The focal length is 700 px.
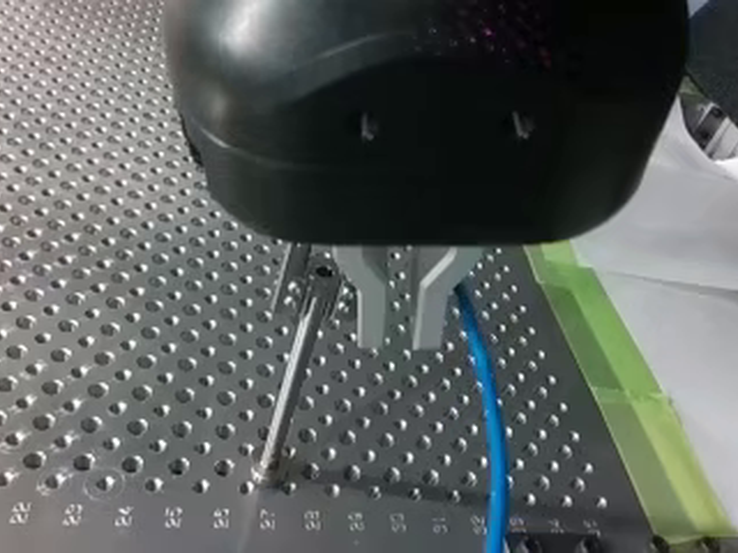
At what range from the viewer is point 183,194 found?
46.3 centimetres

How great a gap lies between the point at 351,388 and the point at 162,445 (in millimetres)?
103

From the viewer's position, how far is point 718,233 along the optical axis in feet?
2.078

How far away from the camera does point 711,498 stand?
1.243 feet

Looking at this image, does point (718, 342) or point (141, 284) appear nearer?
point (141, 284)

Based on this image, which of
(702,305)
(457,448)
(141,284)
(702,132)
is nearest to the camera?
(457,448)

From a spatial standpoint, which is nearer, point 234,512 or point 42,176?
point 234,512

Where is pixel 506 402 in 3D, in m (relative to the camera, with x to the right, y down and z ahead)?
(0.077, 0.070, 0.392)

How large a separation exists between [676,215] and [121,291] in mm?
491

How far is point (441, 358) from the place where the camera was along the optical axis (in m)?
0.407

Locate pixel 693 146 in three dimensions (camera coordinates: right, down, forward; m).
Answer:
(0.370, -0.149, 0.822)

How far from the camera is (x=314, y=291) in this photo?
0.244 meters

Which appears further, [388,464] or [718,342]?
[718,342]

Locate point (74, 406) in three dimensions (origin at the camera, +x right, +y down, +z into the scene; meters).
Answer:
(-0.136, 0.060, 0.318)

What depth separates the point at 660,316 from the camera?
49.6 centimetres

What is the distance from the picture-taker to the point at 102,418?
1.041 feet

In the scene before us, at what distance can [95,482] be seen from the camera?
29.3 centimetres

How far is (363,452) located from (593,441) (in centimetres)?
13.4

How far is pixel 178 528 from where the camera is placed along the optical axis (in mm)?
287

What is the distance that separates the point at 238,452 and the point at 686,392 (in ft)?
0.927

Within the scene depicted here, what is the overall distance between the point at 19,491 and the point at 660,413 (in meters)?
0.344

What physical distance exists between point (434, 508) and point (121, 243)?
0.764 ft

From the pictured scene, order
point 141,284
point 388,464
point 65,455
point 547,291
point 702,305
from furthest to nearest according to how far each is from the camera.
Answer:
point 702,305 → point 547,291 → point 141,284 → point 388,464 → point 65,455
